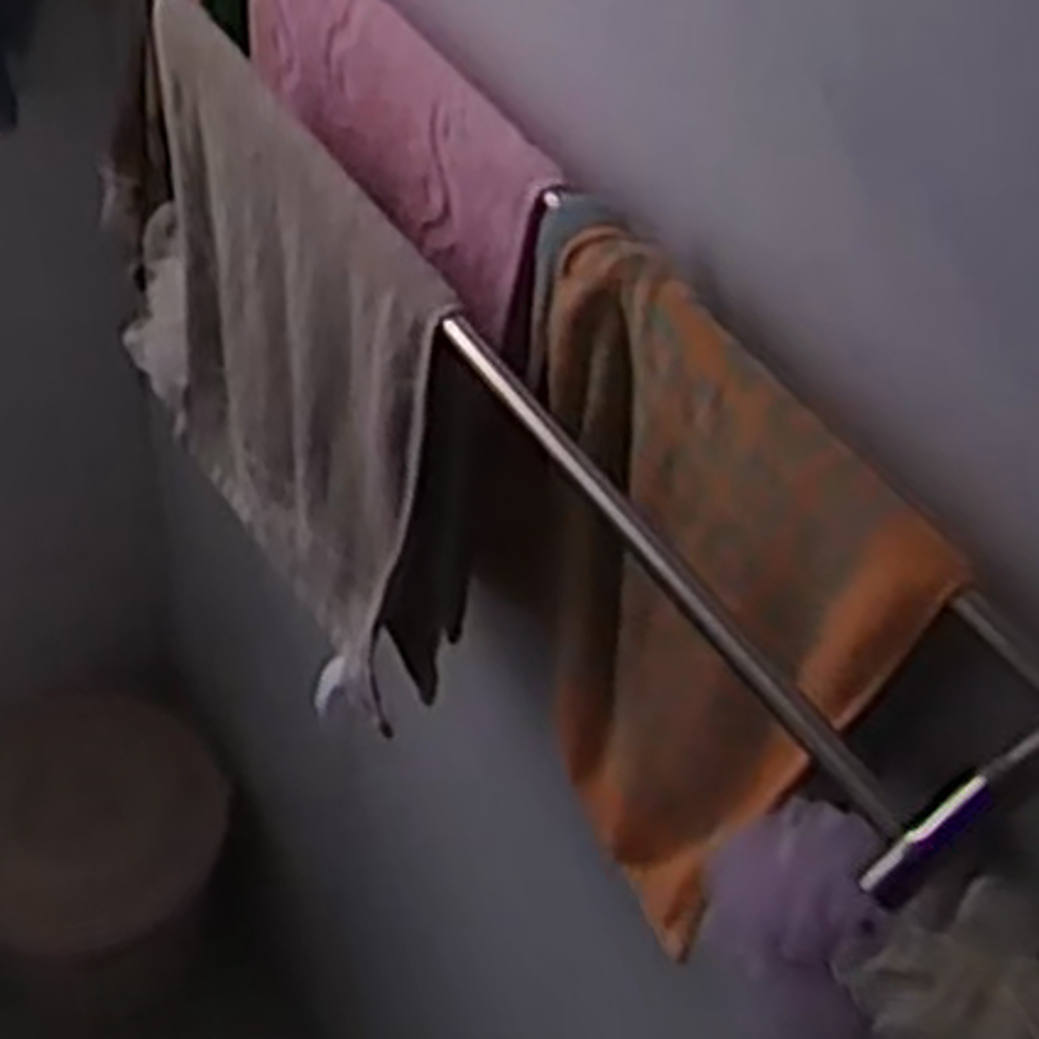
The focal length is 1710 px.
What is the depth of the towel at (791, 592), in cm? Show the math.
Edges: (535, 295), (903, 663)
Actual size ≈ 25.8 cm
Size in pixels = √((903 − 535)² + (663 − 295)²) = 520 px
Depth = focal length × actual size ÷ size in pixels = 1710 × 25.8 ÷ 520 = 84.8 cm
